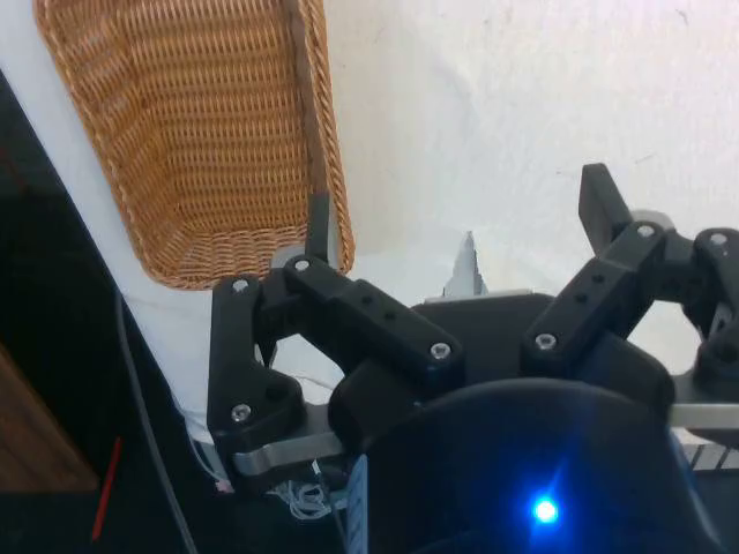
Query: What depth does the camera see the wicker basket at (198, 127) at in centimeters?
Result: ~58.8 cm
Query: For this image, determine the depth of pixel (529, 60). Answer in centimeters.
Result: ~56.0 cm
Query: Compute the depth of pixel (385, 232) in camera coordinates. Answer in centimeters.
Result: ~69.4 cm
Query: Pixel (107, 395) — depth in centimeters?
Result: ~137.4 cm
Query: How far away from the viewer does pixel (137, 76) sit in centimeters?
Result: ~55.3 cm
